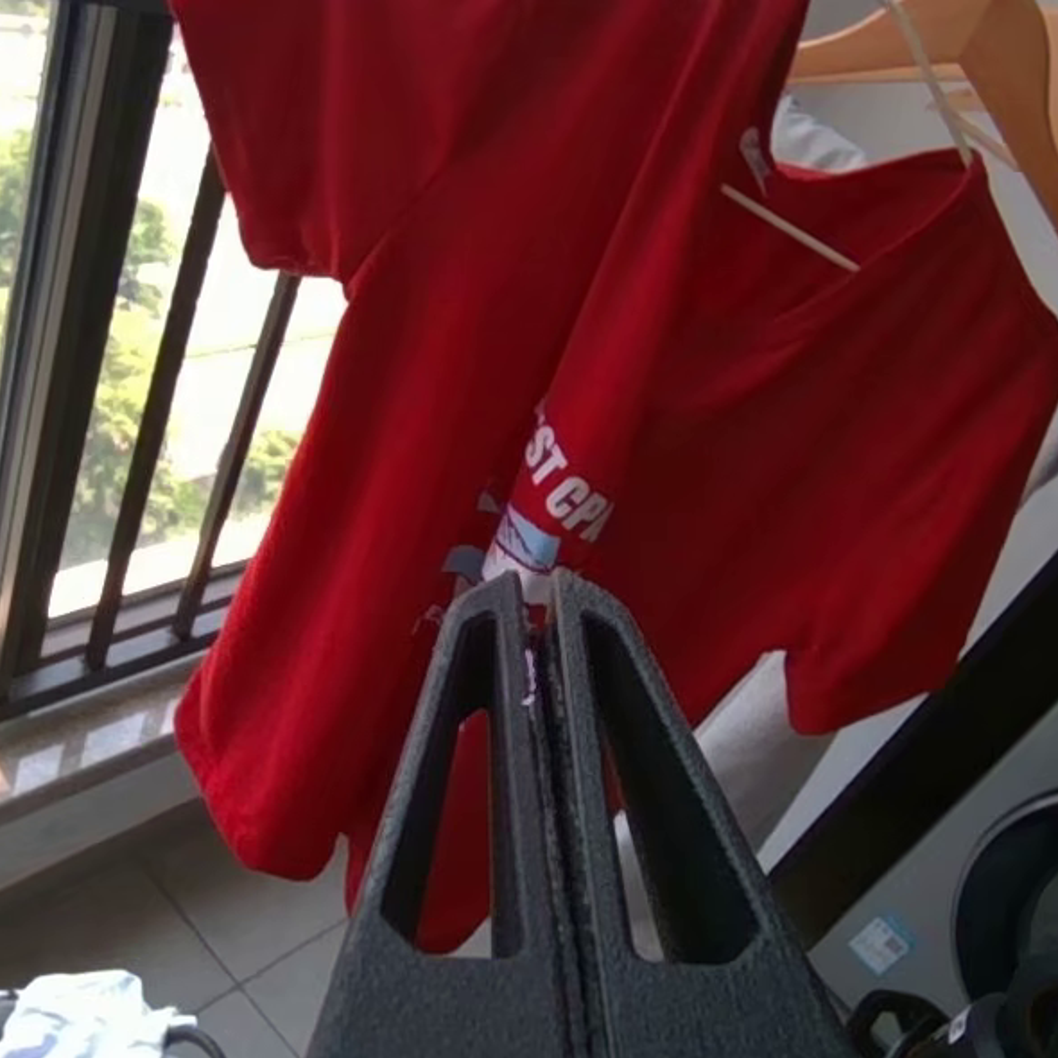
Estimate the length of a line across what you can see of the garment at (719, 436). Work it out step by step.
Real size ≈ 39.9 cm
Endpoints: (304, 439), (1041, 435)
Apparent size = √((1041 − 304)² + (439 − 435)²) = 737 px
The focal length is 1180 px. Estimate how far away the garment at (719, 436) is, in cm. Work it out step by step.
Depth = focal length × real size ÷ apparent size = 1180 × 39.9 ÷ 737 = 63.9 cm
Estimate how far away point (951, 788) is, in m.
1.573
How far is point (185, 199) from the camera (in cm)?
105.6
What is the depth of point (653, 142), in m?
0.568
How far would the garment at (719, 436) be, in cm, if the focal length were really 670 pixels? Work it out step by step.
Depth = focal length × real size ÷ apparent size = 670 × 39.9 ÷ 737 = 36.3 cm
